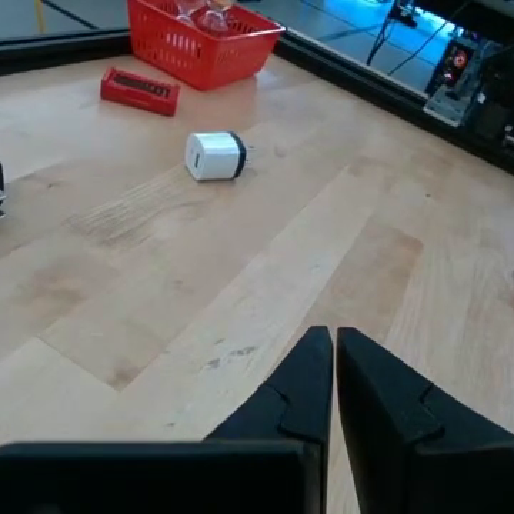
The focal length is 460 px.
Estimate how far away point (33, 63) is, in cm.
37.6
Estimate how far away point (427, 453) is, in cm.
5.6
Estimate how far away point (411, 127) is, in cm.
59.3
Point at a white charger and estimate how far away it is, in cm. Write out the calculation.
Position in the image: (217, 150)
Endpoints: (184, 157), (245, 154)
Size in the image = √((245 - 184)² + (157 - 154)²) = 61 px
Physical size ≈ 4.4 cm
Distance from the camera = focal length × physical size / size in the image = 460 × 4.4 / 61 = 33.2 cm
